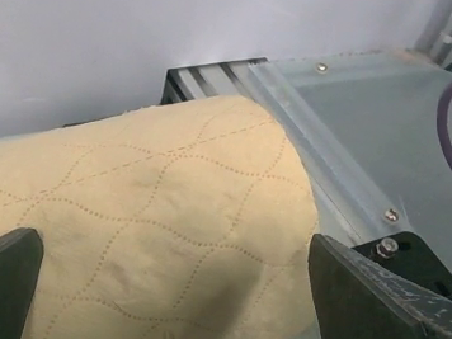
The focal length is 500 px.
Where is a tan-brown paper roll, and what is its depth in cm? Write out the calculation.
Position in the image: (172, 212)
Opposite edges: (35, 299), (315, 212)
Size in the image = sqrt((315 - 35)**2 + (299 - 212)**2) = 293 px
Physical size ~ 9.7 cm
Distance = focal length * physical size / size in the image = 500 * 9.7 / 293 = 16.6 cm
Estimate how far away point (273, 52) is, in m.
0.430
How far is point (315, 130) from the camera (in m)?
0.376
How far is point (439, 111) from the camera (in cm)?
32.9
